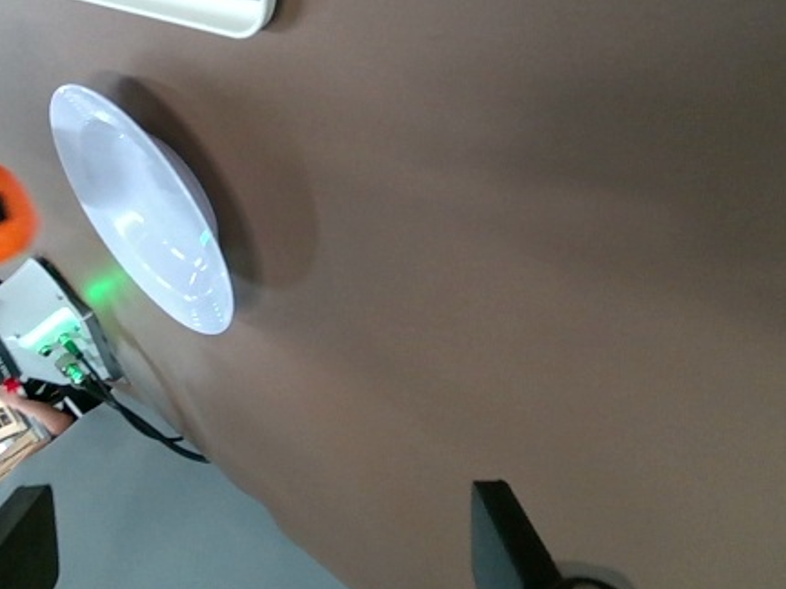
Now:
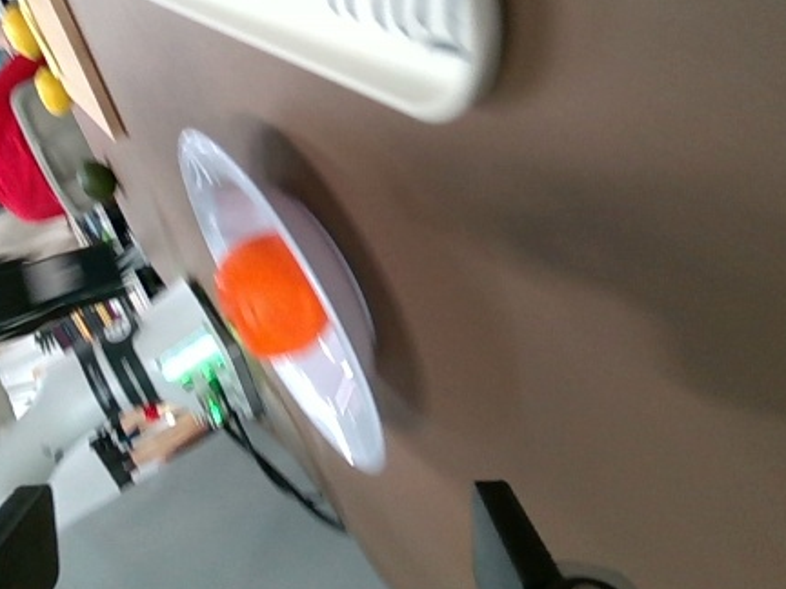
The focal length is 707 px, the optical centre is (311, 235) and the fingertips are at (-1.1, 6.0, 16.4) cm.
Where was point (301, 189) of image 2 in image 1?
[155, 125]
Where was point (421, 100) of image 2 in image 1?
[237, 30]
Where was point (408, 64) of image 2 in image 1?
[228, 9]
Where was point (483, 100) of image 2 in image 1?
[269, 23]
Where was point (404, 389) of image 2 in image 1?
[244, 270]
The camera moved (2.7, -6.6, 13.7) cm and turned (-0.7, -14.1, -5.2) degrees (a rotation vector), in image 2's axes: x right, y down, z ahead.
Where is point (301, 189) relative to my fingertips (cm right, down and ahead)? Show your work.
Match in image 1: (155, 125)
Lens distortion: small
With the camera's turn undone = (155, 125) rotated by (0.7, 14.1, 5.2) degrees = (342, 113)
Disparity in y = 113 − 189 = -76 px
Pixels from centre = 113 − 235 = -122 px
Depth = (focal length × move down − pixels from centre × move ahead) / disparity = (707 × (-6.6) − (-122) × 13.7) / (-76) = (-4666.2 − (-1671.4)) / (-76) = -2994.8 / (-76) = 39.4 cm
Right of the camera = (x − centre x) × depth / focal length = (301 − 311) × 39.4 / 707 = -0.6 cm
Down from the camera = (y − centre y) × depth / focal length = (189 − 235) × 39.4 / 707 = -2.6 cm
From the fingertips = (right, down, depth) − fingertips = (-0.6, -2.6, 39.4) − (-1.1, 6.0, 16.4) = (0.5, -8.6, 23.0) cm
Is that point where the fingertips would close? no
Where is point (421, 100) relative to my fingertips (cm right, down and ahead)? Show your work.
Match in image 1: (237, 30)
Lens distortion: small
With the camera's turn undone = (237, 30) rotated by (0.7, 14.1, 5.2) degrees = (431, 21)
Disparity in y = 21 − 100 = -79 px
Pixels from centre = 21 − 235 = -214 px
Depth = (focal length × move down − pixels from centre × move ahead) / disparity = (707 × (-6.6) − (-214) × 13.7) / (-79) = (-4666.2 − (-2931.8)) / (-79) = -1734.4 / (-79) = 22.0 cm
Right of the camera = (x − centre x) × depth / focal length = (421 − 311) × 22.0 / 707 = 3.4 cm
Down from the camera = (y − centre y) × depth / focal length = (100 − 235) × 22.0 / 707 = -4.2 cm
From the fingertips = (right, down, depth) − fingertips = (3.4, -4.2, 22.0) − (-1.1, 6.0, 16.4) = (4.5, -10.2, 5.6) cm
Is that point where the fingertips would close? no
